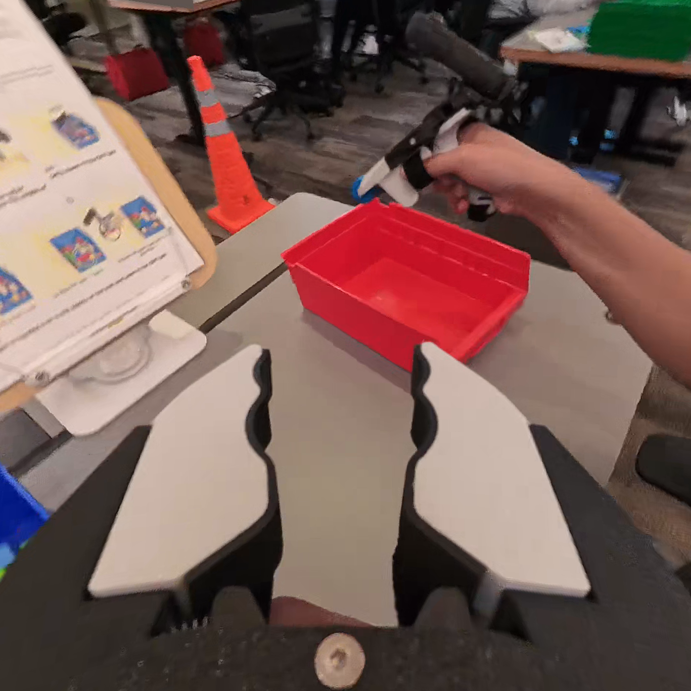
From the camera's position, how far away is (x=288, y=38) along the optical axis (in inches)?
105.41

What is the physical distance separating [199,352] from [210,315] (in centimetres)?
8.9

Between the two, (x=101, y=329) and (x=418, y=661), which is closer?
(x=418, y=661)

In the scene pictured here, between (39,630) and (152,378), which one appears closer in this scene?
(39,630)

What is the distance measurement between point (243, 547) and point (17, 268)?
0.505 meters

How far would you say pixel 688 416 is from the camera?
4.030 ft

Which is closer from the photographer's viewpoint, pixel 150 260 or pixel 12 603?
pixel 12 603

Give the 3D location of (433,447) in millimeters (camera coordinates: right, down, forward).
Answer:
(18, 22, 84)

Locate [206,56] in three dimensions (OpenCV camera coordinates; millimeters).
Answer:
(-1379, -2825, 4296)

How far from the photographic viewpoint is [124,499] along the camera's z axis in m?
0.072

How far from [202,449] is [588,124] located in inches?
76.07

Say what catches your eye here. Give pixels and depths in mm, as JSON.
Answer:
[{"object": "traffic cone", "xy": [223, 145], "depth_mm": 1997}]

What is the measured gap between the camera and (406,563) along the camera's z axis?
0.074m

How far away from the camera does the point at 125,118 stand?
510mm

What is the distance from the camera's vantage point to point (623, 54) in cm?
135.4

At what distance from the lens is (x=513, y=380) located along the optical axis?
0.547m

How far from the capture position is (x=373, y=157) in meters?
2.722

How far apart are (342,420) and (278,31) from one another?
290.7 cm
